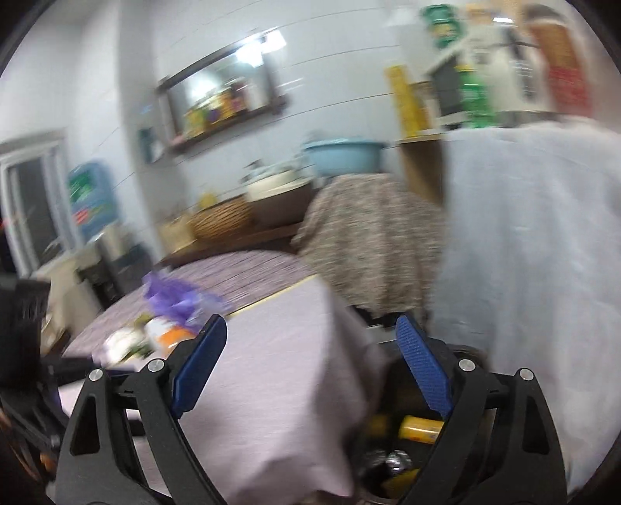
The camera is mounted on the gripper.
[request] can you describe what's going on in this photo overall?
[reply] it's a cluttered room with white panelled walls, seen past two dark gripper fingers with blue pads. there's a cloth-covered table with bags on it, a dark bin with some cans or bottles inside, and a pale sheet draped over something on the right. a mirror or framed shelf hangs on the wall above a counter full of household stuff.
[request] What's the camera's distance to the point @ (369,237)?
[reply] 32.8 in
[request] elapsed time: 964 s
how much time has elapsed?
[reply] 964 seconds
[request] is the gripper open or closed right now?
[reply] it's open, with a wide gap between the fingers.
